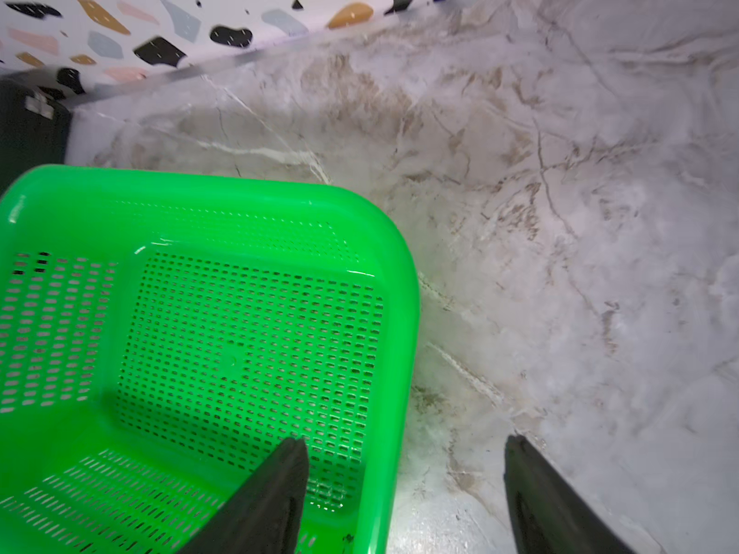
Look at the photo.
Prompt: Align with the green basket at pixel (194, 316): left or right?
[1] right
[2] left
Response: 2

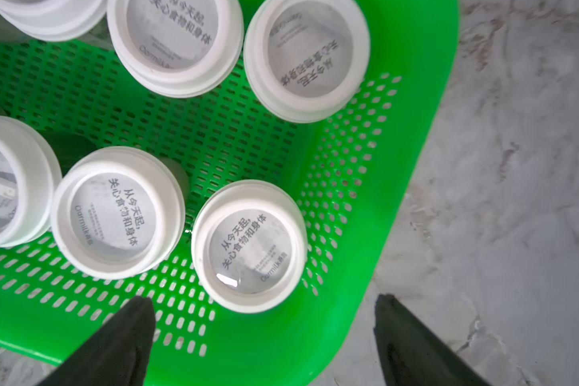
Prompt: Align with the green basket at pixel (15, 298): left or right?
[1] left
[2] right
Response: 1

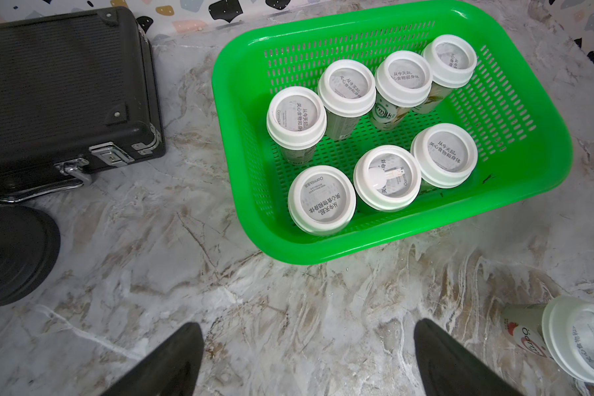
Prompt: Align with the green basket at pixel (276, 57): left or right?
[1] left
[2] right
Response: 1

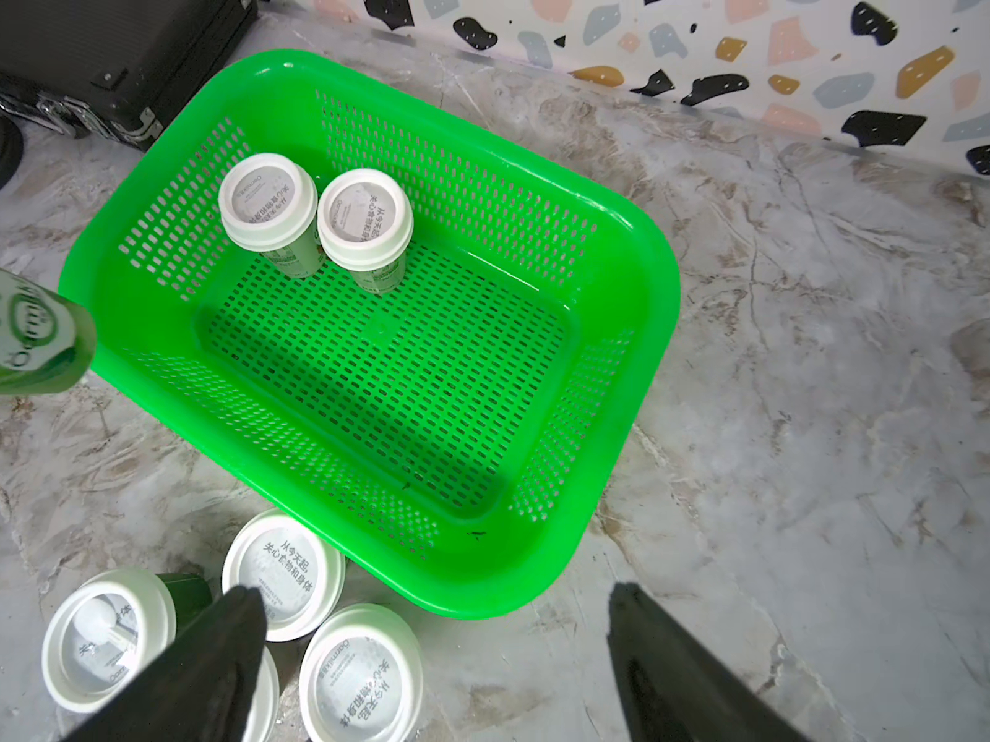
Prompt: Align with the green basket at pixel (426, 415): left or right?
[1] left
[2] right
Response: 1

